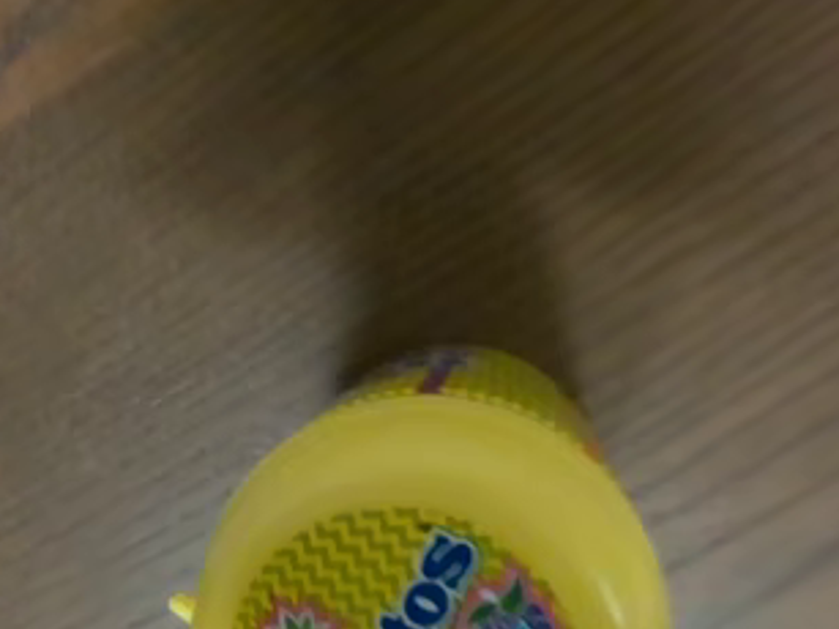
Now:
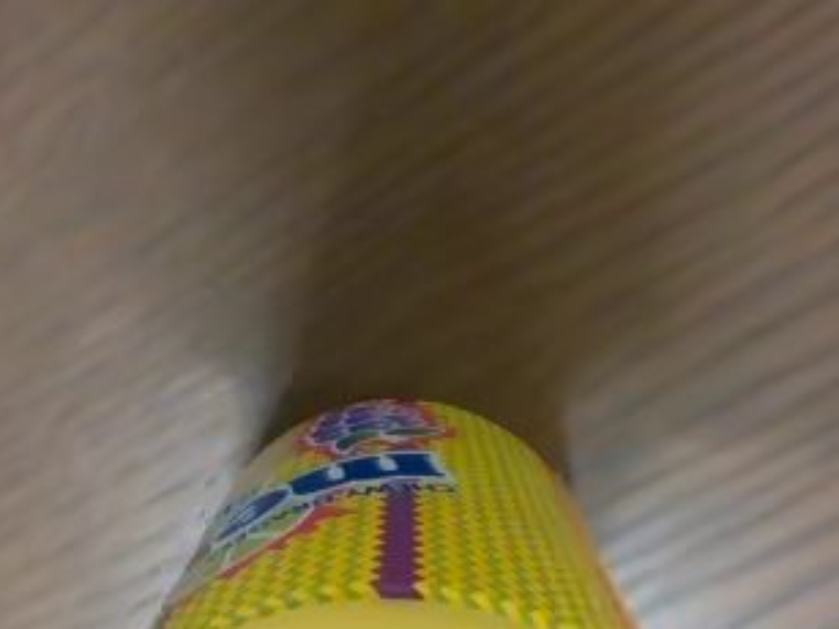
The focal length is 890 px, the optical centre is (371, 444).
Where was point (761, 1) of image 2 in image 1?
[559, 120]
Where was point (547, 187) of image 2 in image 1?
[421, 249]
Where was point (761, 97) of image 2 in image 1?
[564, 184]
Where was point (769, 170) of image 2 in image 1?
[574, 235]
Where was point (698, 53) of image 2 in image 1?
[519, 155]
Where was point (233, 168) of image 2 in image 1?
[198, 240]
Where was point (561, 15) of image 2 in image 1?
[424, 131]
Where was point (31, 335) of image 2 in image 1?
[51, 364]
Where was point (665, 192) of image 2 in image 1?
[503, 251]
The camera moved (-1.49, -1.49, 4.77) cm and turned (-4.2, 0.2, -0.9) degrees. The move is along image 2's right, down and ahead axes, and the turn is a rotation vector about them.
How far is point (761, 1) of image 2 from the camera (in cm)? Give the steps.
Match in image 1: (559, 120)
Lens distortion: small
With the camera's turn undone = (559, 120) rotated by (4.2, -0.2, 0.9) degrees = (567, 47)
Shift in x = 567 − 761 = -194 px
Pixels from centre = 567 − 371 = 196 px
Depth = (focal length × move right − pixels from centre × move ahead) / shift = (890 × (-1.49) − 196 × 4.77) / (-194) = (-1326.1 − 934.92) / (-194) = -2261.02 / (-194) = 11.7 cm
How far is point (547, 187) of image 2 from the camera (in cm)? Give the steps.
Match in image 1: (421, 249)
Lens distortion: small
With the camera's turn undone = (421, 249) rotated by (4.2, -0.2, 0.9) degrees = (422, 180)
Shift in x = 422 − 547 = -125 px
Pixels from centre = 422 − 371 = 51 px
Depth = (focal length × move right − pixels from centre × move ahead) / shift = (890 × (-1.49) − 51 × 4.77) / (-125) = (-1326.1 − 243.27) / (-125) = -1569.37 / (-125) = 12.6 cm
